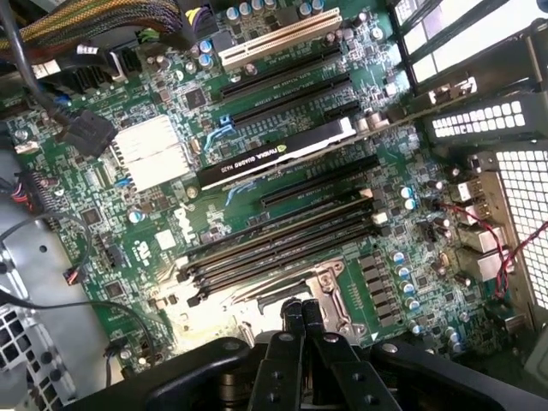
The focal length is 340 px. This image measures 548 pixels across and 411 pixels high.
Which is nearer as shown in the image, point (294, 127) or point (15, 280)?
point (294, 127)

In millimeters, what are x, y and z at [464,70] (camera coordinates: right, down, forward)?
(103, -75, 180)

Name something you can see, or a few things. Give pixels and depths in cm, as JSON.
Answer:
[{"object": "metal socket bracket", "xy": [330, 287], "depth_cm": 25.6}]

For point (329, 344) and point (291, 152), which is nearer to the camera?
point (329, 344)

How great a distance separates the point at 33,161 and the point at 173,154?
0.105m

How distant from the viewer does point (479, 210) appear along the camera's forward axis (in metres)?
0.240

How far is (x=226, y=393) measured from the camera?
9.5 cm

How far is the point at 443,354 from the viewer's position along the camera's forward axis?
0.272 metres

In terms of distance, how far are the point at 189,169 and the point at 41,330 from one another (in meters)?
0.187

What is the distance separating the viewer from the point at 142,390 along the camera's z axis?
79mm

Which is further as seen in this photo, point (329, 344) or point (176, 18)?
point (176, 18)

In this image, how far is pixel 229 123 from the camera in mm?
232

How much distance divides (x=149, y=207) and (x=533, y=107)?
0.763 feet

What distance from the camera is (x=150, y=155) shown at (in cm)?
23.6

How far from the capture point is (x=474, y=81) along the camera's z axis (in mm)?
176

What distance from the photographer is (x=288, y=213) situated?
25.2 centimetres

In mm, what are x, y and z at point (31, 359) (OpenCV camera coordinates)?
(-192, 119, 264)

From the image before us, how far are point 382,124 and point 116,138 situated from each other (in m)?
0.178
